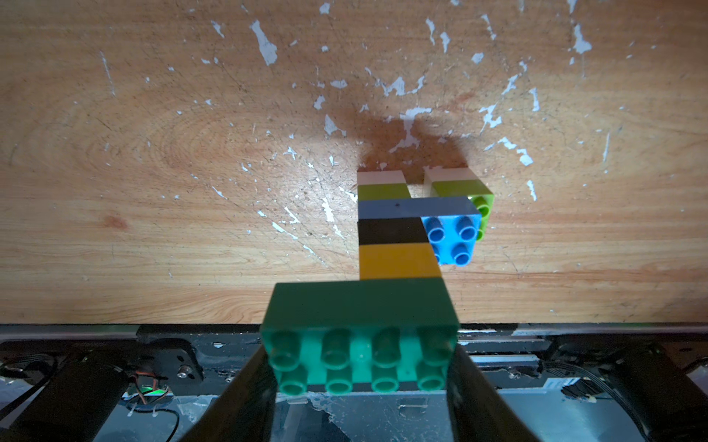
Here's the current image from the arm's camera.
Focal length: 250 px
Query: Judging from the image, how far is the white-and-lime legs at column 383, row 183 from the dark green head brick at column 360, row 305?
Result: 86 millimeters
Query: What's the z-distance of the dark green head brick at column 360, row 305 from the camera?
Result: 81 millimeters
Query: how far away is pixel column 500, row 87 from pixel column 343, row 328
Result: 156 millimeters
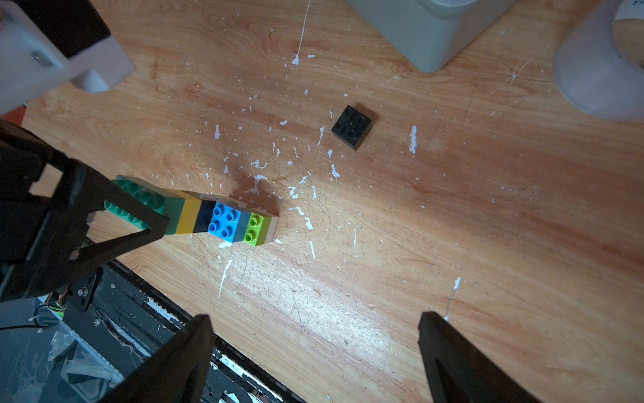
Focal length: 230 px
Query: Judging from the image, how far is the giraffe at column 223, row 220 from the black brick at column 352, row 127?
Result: 163 millimeters
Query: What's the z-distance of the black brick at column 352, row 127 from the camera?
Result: 241 millimeters
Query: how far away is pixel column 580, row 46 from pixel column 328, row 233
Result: 264 millimeters
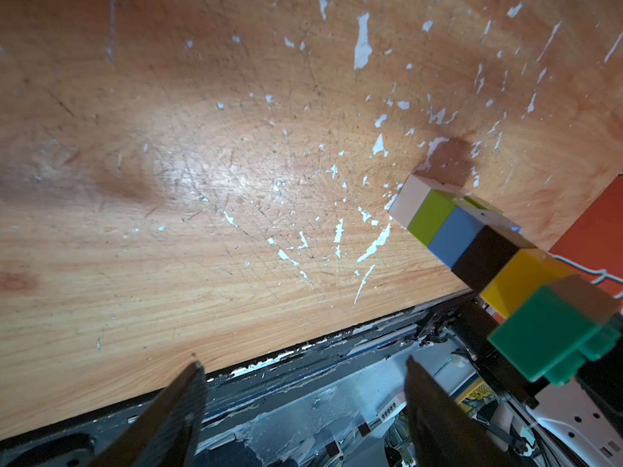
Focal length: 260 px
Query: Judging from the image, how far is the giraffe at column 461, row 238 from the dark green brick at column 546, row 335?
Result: 59 millimeters
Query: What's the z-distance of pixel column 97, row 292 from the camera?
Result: 122 millimeters
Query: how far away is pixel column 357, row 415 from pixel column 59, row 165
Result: 706 millimeters
